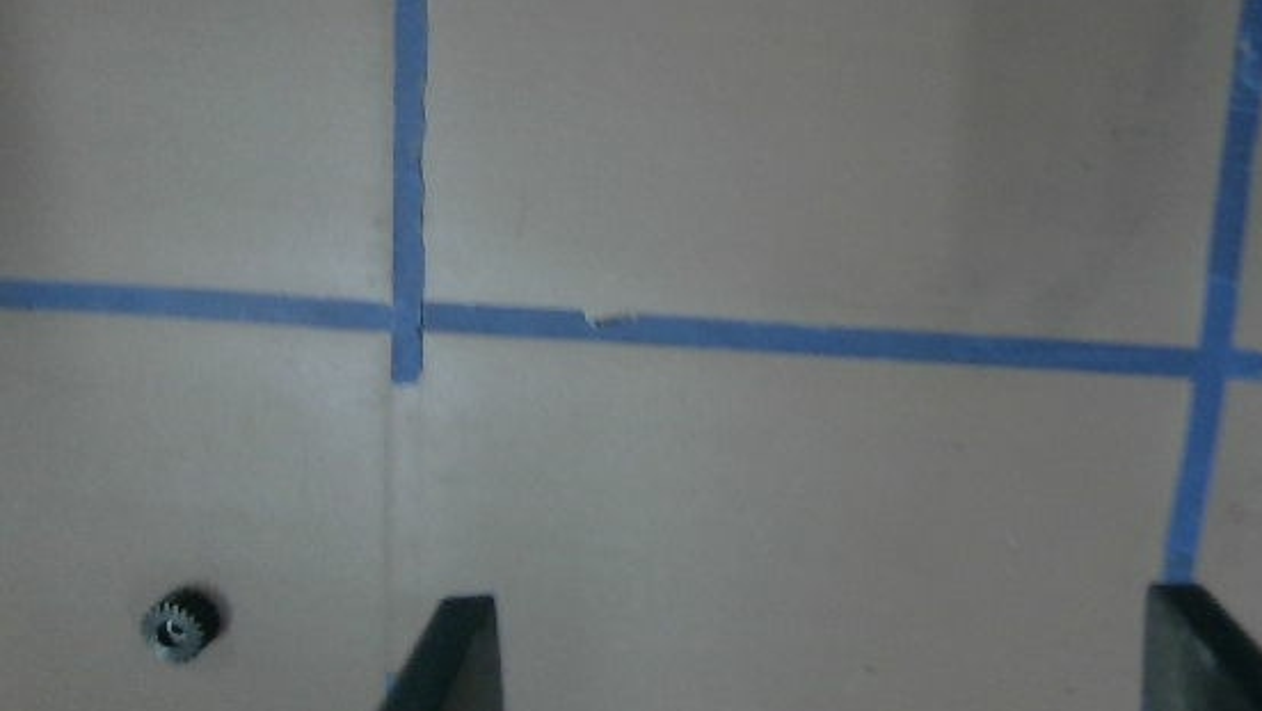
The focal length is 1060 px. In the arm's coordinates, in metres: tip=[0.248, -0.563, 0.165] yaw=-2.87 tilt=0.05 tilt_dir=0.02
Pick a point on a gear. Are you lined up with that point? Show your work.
Gear: pixel (179, 622)
Where the gripper would land: (801, 366)
Gap right in the image ≈ -0.202 m
Gap up in the image ≈ -0.082 m
Image right, in the arm's axes = (cos(yaw), sin(yaw)) = (cos(-2.87), sin(-2.87)) = (-0.963, -0.268)
Image up, in the arm's axes = (-sin(yaw), cos(yaw)) = (0.268, -0.963)
Move = gap right × image right + gap up × image up = -0.202 × (-0.963, -0.268) + (-0.082) × (0.268, -0.963) = (0.173, 0.133) m
New position = tip + move = (0.248, -0.563) + (0.173, 0.133) = (0.421, -0.430) m
Length of the move = √(0.173² + 0.133²) = 0.218 m
Lined up (within 0.02 m)? 0.218 ≥ 0.02, so no
